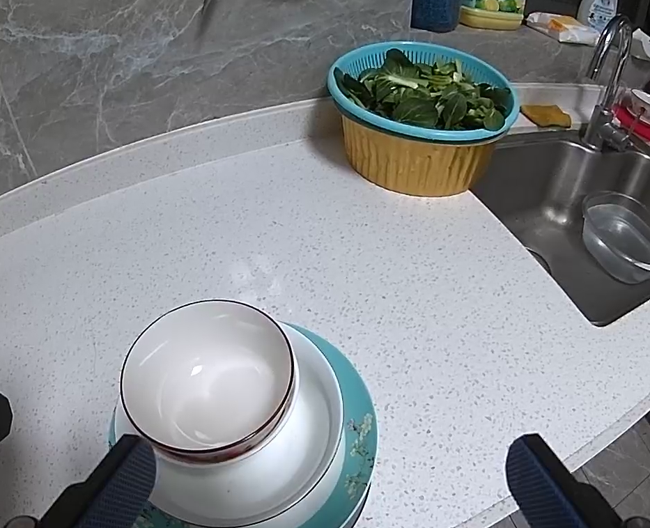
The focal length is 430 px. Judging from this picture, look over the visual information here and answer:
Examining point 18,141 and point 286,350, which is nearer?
point 286,350

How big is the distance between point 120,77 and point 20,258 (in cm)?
28.9

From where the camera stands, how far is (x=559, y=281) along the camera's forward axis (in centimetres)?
79.2

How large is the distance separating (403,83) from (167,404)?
44.5cm

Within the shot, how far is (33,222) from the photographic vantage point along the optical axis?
0.554 meters

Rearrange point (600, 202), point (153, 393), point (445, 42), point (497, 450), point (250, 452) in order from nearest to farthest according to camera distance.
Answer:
point (250, 452)
point (153, 393)
point (497, 450)
point (445, 42)
point (600, 202)

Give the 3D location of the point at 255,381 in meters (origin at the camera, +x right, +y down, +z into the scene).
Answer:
(-0.052, 0.086, 0.303)

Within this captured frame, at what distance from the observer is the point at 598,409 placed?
346mm

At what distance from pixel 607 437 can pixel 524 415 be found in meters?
0.097

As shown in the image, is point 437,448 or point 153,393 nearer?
point 153,393

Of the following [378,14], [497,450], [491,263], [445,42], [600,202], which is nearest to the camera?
[497,450]

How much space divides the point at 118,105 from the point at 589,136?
0.925 meters

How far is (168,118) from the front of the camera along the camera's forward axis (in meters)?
0.576

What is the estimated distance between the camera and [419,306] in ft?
1.435

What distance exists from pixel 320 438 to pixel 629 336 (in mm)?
397

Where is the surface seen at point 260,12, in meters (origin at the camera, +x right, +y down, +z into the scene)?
(-0.090, -0.357, 0.522)

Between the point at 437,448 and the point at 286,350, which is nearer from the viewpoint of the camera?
the point at 286,350

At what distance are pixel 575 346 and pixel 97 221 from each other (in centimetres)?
63.0

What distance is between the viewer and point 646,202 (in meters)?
0.853

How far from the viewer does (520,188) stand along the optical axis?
0.848 meters

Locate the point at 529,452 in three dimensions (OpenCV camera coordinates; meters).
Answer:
(0.051, 0.045, 0.089)

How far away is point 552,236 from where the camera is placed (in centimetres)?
88.8

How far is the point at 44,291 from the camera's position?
455 mm
